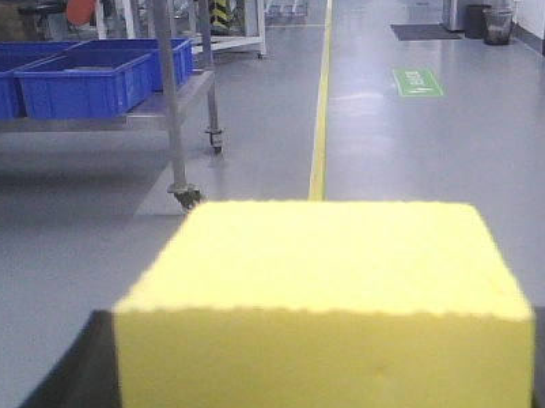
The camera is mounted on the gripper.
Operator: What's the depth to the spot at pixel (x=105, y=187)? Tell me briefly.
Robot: Around 9.3 ft.
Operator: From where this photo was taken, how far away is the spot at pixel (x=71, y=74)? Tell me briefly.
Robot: Somewhere near 7.8 ft.
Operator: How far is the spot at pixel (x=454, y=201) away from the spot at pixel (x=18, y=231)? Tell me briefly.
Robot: Close to 5.3 ft.
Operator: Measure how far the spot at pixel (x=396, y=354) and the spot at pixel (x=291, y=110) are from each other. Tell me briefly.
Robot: Around 12.1 ft, point to point.
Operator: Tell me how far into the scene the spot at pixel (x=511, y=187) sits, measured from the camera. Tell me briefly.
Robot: About 8.7 ft.
